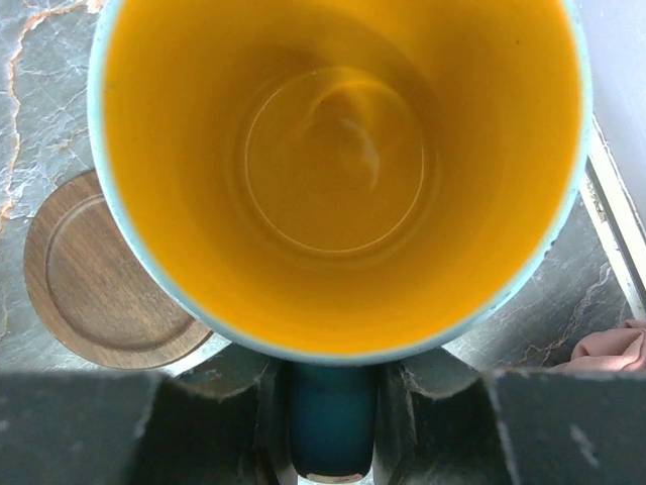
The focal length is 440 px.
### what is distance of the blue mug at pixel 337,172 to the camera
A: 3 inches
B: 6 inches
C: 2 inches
B

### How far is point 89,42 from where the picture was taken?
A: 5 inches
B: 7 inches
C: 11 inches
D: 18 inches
B

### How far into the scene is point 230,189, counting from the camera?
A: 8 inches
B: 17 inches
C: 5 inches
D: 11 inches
C

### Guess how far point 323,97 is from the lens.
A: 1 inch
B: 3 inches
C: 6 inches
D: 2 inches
C

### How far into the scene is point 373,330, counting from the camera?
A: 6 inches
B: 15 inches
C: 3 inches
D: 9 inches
C

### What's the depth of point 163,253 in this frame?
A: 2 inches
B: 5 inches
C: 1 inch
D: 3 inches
D

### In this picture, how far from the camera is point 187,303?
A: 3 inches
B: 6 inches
A

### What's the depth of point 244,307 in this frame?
3 inches

